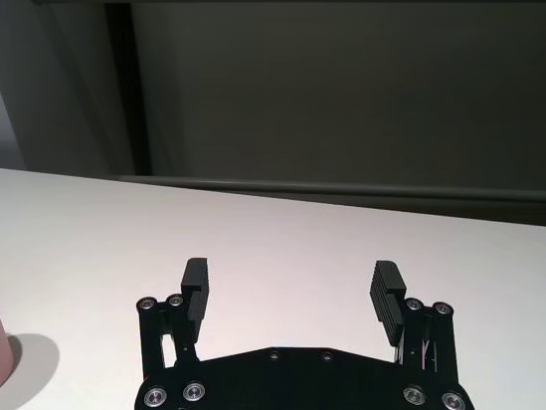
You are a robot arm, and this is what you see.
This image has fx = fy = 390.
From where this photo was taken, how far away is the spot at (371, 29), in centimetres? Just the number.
81.7

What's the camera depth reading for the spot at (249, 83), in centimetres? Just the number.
88.9

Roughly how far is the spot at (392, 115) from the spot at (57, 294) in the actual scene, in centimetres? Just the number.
78.0

